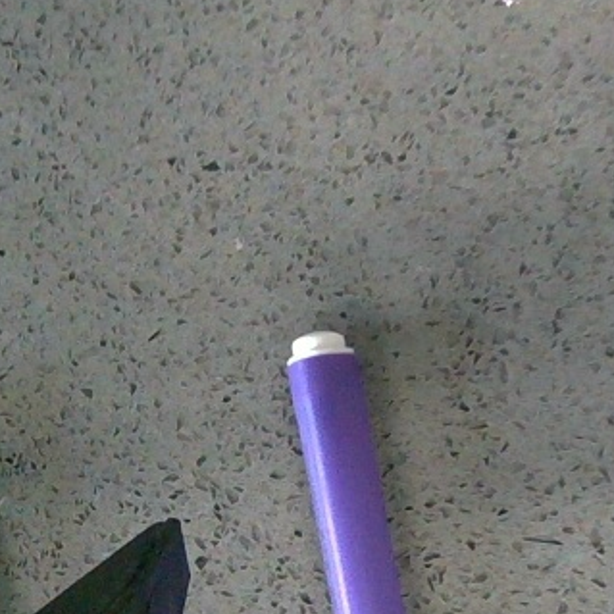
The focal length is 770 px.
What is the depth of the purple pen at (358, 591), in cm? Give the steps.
True size ≈ 1.5 cm
Endpoints: (332, 596), (400, 584)
Size in pixels = √((400 − 332)² + (596 − 584)²) = 69 px
Depth = focal length × true size ÷ size in pixels = 770 × 1.5 ÷ 69 = 16.7 cm
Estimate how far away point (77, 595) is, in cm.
8.1
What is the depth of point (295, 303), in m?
0.18
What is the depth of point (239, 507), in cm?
17.5
